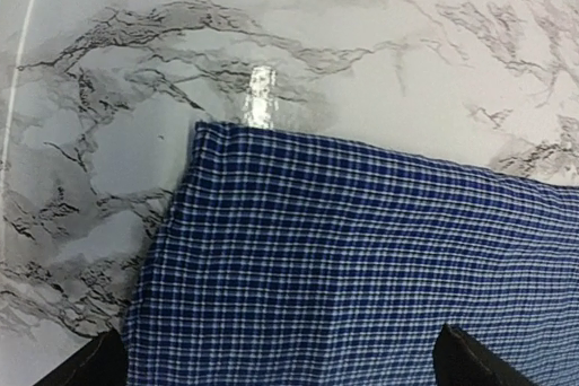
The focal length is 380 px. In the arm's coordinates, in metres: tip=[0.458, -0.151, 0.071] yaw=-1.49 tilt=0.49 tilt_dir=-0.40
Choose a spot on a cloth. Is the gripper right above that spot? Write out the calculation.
Cloth: pixel (310, 264)
Going straight down, the gripper lands at: (245, 286)
Offset right in the picture ≈ 0.029 m
Offset up in the picture ≈ 0.007 m
Picture right, in the arm's axes = (cos(yaw), sin(yaw)) = (cos(-1.49), sin(-1.49)) = (0.081, -0.997)
Picture up, in the arm's axes = (-sin(yaw), cos(yaw)) = (0.997, 0.081)
Move = offset right × picture right + offset up × picture up = 0.029 × (0.081, -0.997) + 0.007 × (0.997, 0.081) = (0.009, -0.028) m
New position = tip + move = (0.458, -0.151) + (0.009, -0.028) = (0.467, -0.179) m
Length of the move = √(0.009² + (-0.028)²) = 0.029 m
Lined up (within 0.02 m)? 0.029 ≥ 0.02, so no
